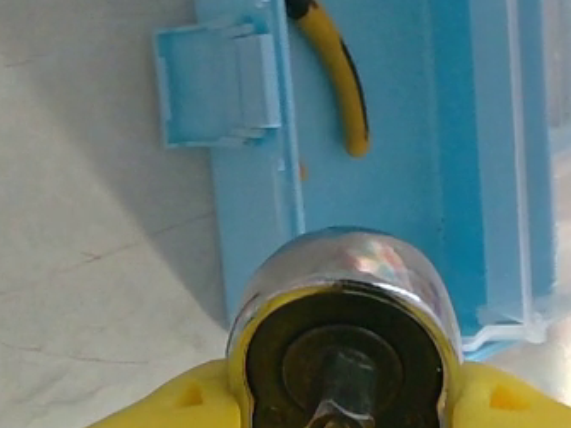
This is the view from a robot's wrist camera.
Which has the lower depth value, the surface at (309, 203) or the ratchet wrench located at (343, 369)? The ratchet wrench located at (343, 369) is closest.
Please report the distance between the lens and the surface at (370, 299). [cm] I'd estimate 7.8 cm.
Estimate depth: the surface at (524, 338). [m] It's 0.296 m away.
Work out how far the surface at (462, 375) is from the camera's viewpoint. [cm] 8.0 cm or so.
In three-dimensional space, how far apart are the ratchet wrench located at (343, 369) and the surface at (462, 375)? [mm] Looks like 14 mm.
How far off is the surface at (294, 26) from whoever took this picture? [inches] Somewhere near 12.1 in.
